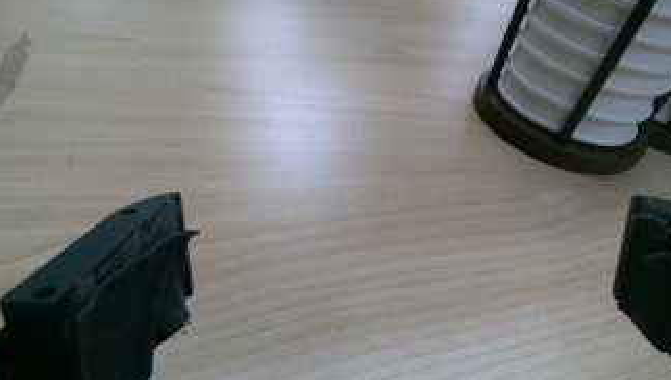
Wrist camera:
Report the depth difference of the holder near x=561, y=147 with respect to pixel x=334, y=222.
5.6 cm
depth of pixel x=69, y=55
24.2 cm
Which one is less deep in the scene, pixel x=96, y=149 or pixel x=557, y=21?
pixel x=96, y=149
Quick one: depth of pixel x=659, y=61?
21.2 cm
What's the z-distance of pixel x=178, y=314 from the camera?
8.8 cm
Tell me the distance between the camera and pixel x=38, y=67.
22.8 cm
